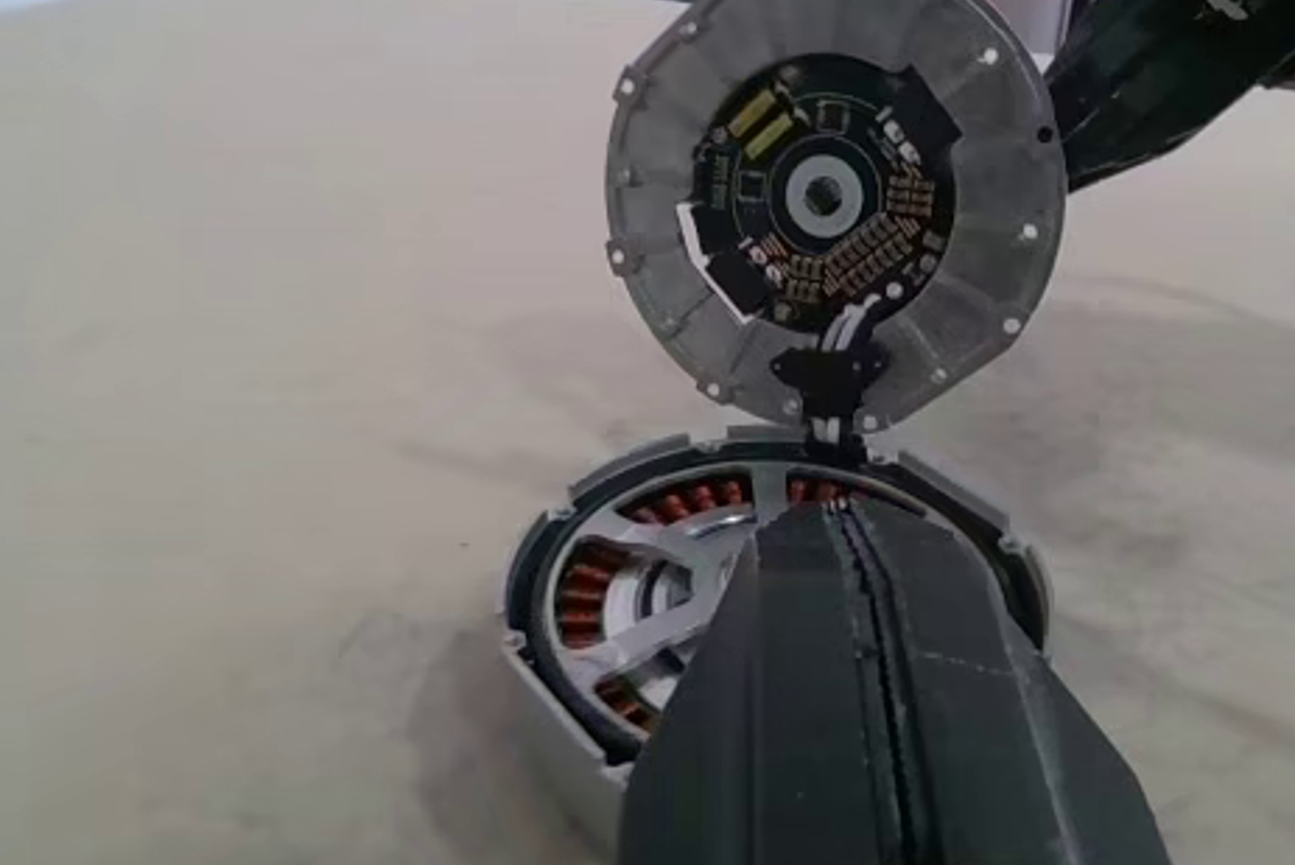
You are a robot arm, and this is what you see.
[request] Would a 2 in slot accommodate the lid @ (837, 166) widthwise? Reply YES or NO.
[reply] NO
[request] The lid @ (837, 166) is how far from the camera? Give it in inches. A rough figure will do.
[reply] 7
